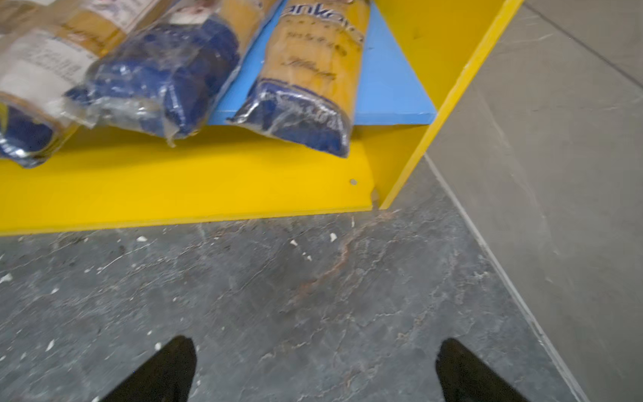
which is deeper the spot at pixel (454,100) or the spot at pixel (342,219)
The spot at pixel (342,219)

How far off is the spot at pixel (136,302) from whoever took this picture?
0.236 m

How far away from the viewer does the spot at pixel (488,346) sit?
0.265 m

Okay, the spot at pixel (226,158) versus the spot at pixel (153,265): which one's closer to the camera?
The spot at pixel (153,265)

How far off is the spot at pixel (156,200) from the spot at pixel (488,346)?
0.387 m

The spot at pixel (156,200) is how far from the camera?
0.284 m

